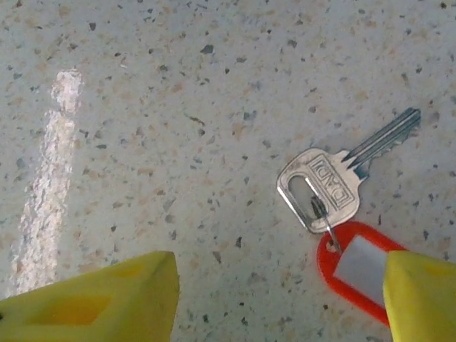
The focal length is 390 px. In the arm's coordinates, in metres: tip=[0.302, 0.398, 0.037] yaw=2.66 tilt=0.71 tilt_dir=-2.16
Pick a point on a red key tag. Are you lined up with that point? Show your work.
Red key tag: pixel (354, 273)
Spot straight below the gripper: (272, 260)
Offset right in the picture ~ 0.024 m
Offset up in the picture ~ -0.003 m
Picture right, in the arm's axes = (cos(yaw), sin(yaw)) = (cos(2.66), sin(2.66)) = (-0.886, 0.463)
Picture up, in the arm's axes = (-sin(yaw), cos(yaw)) = (-0.463, -0.886)
Move = offset right * picture right + offset up * picture up = 0.024 * (-0.886, 0.463) + (-0.003) * (-0.463, -0.886) = (-0.020, 0.014) m
Target = tip + move = (0.302, 0.398) + (-0.020, 0.014) = (0.282, 0.412) m
Distance to move = sqrt((-0.020)**2 + 0.014**2) = 0.024 m
Lined up (within 0.02 m)? 0.024 >= 0.02, so no
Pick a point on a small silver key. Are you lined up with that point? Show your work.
Small silver key: pixel (334, 176)
Spot straight below the gripper: (272, 260)
Offset right in the picture ~ 0.019 m
Offset up in the picture ~ 0.026 m
Picture right, in the arm's axes = (cos(yaw), sin(yaw)) = (cos(2.66), sin(2.66)) = (-0.886, 0.463)
Picture up, in the arm's axes = (-sin(yaw), cos(yaw)) = (-0.463, -0.886)
Move = offset right * picture right + offset up * picture up = 0.019 * (-0.886, 0.463) + 0.026 * (-0.463, -0.886) = (-0.029, -0.014) m
Target = tip + move = (0.302, 0.398) + (-0.029, -0.014) = (0.273, 0.384) m
Distance to move = sqrt((-0.029)**2 + (-0.014)**2) = 0.032 m
Lined up (within 0.02 m)? 0.032 >= 0.02, so no
